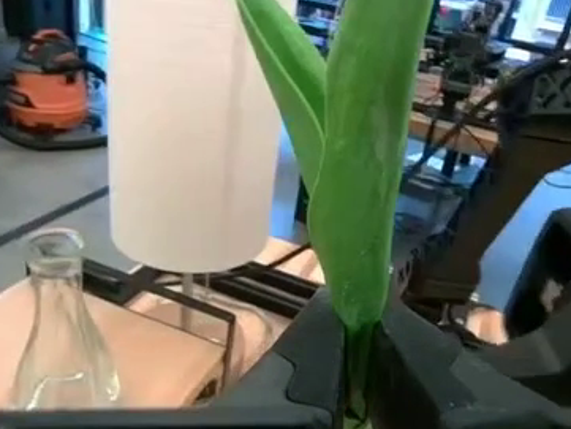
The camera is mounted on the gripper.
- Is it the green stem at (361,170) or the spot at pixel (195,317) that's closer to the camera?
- The green stem at (361,170)
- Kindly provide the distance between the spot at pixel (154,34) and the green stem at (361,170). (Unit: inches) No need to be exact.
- Approx. 14 in
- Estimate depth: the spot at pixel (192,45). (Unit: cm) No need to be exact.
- Approx. 39 cm
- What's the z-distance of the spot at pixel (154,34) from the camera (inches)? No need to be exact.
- Approx. 15 in
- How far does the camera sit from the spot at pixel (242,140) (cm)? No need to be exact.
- Approx. 43 cm
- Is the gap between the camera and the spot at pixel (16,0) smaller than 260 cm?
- Nope
